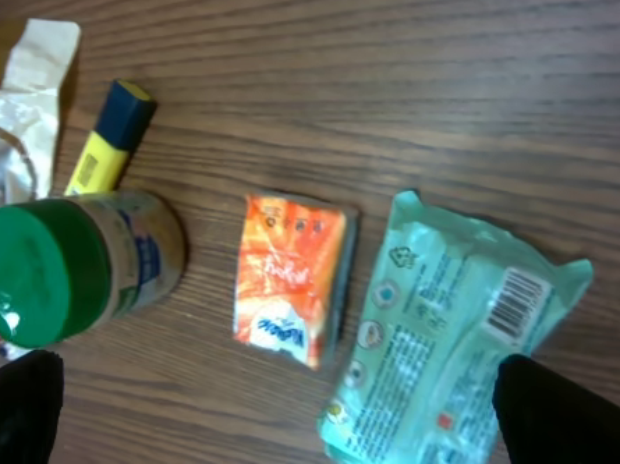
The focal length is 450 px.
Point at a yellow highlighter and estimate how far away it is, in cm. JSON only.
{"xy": [128, 107], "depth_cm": 24.6}
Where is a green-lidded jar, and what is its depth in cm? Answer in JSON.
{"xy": [77, 255], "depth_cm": 19.2}
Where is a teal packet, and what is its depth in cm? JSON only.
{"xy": [470, 297], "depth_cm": 18.2}
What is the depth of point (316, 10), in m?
0.214
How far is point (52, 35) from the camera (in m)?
0.280
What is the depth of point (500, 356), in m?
0.178
